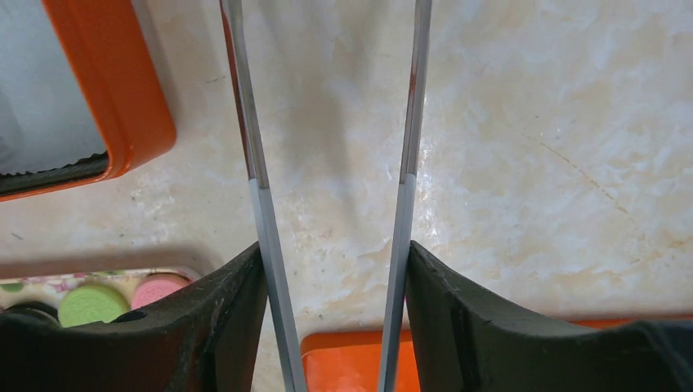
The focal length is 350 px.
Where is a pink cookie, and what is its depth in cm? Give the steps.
Pixel: (159, 285)
Edges: (133, 298), (178, 276)
Size in pixels = sqrt((178 - 133)^2 + (298 - 276)^2) = 50 px
True size ≈ 3.5 cm
Distance = focal length * true size / size in pixels = 350 * 3.5 / 50 = 24.5 cm
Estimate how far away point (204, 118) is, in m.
0.208
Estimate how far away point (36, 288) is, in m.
0.239
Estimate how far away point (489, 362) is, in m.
0.062
